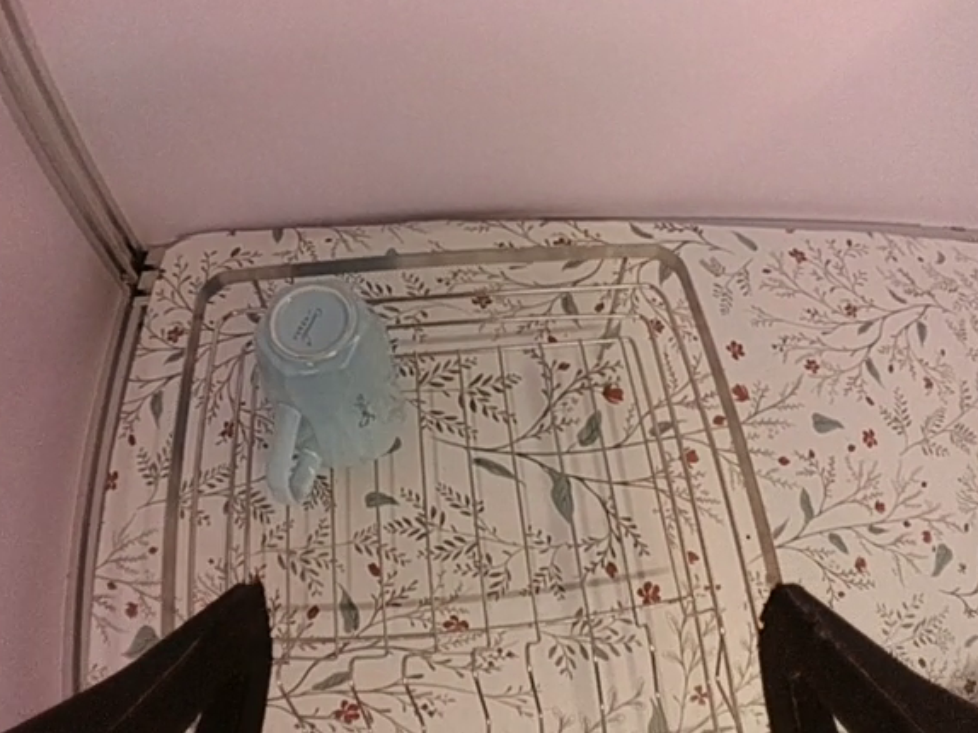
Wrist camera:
- Sliding the camera sideways to centre the light blue mug, which way should it move, left or right?
= left
- For someone looking through this camera's viewfinder, is the light blue mug on their right or left?
= left
